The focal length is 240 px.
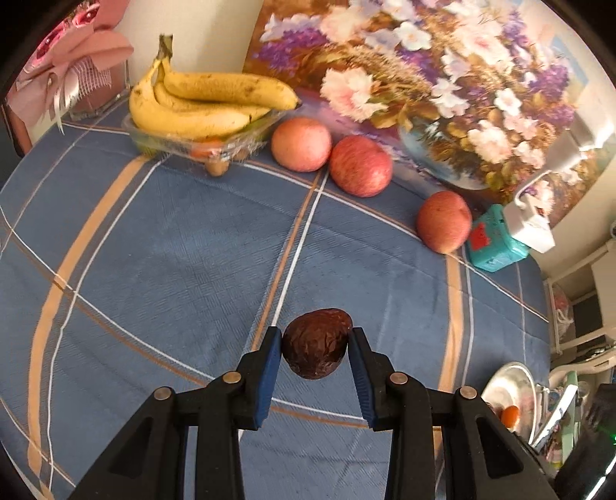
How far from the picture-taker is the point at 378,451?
172 mm

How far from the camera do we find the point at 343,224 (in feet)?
0.838

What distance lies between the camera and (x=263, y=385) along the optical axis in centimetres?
7.2

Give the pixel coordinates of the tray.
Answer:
(508, 379)

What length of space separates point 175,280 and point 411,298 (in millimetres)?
237

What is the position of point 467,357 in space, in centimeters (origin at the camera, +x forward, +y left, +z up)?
(23.3, -19.4, -10.8)

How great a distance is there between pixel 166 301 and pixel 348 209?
215 millimetres

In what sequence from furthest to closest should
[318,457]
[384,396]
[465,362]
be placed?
[465,362]
[318,457]
[384,396]

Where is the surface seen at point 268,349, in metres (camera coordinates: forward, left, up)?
(0.092, 0.018, -0.032)

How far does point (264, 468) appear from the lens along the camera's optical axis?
14.4cm

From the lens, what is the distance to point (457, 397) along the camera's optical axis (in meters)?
0.060

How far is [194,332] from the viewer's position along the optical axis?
0.574 feet

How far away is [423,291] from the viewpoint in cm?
25.0

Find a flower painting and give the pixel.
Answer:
[443,77]

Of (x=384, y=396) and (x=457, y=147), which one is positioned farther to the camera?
(x=457, y=147)

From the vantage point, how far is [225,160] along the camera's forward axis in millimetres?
209

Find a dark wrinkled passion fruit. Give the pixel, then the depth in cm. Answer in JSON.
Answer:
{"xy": [317, 344], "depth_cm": 11.1}

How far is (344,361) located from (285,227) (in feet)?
0.464

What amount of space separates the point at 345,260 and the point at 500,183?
286 mm

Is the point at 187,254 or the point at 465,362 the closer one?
the point at 187,254
